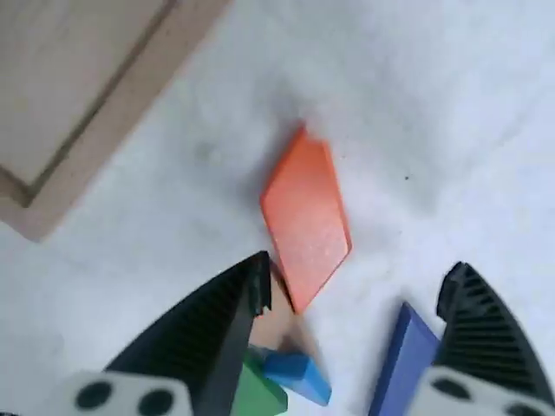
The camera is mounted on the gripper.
[request] What depth does the camera see pixel (116, 29) at (m)?
[reply] 0.105 meters
[request] What depth does the camera see pixel (485, 341) at (m)?
[reply] 0.086 meters
[request] What depth does the camera see pixel (302, 349) at (m)?
[reply] 0.148 meters
[request] What depth does the camera see pixel (480, 310) at (m)?
[reply] 0.095 meters
[request] What depth does the camera see pixel (402, 334) at (m)?
[reply] 0.142 meters
